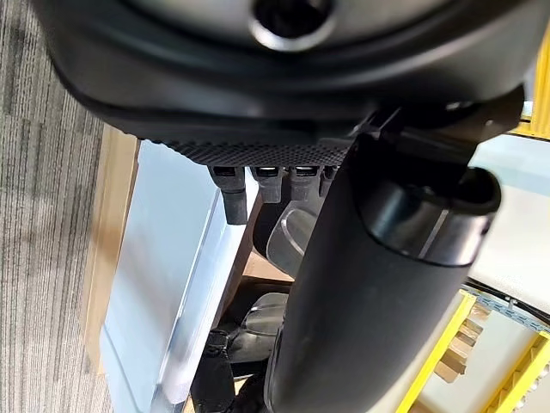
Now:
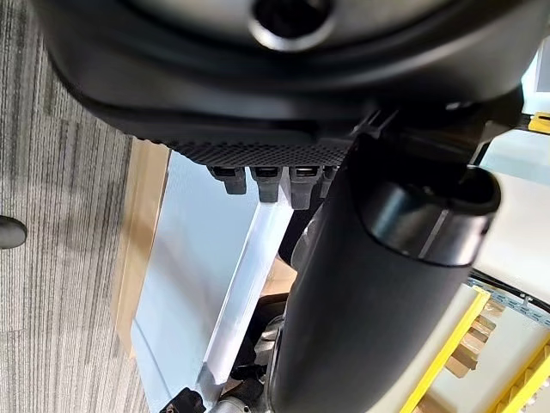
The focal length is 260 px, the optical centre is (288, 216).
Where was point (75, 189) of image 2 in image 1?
[38, 193]
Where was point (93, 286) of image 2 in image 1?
[60, 297]
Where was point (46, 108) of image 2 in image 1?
[6, 107]
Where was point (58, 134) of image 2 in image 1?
[20, 134]
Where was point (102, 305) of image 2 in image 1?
[70, 317]
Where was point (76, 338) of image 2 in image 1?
[43, 353]
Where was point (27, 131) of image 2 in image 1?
out of view
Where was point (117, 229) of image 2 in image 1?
[85, 235]
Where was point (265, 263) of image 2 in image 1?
[223, 264]
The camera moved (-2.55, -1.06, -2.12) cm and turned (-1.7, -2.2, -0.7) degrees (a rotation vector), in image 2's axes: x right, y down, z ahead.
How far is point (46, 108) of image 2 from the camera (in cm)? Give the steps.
In image 1: (6, 107)
Lens distortion: too large to triangulate
Depth: about 49.0 cm
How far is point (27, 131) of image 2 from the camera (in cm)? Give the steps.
In image 1: out of view, so can't triangulate
Depth: about 48.4 cm
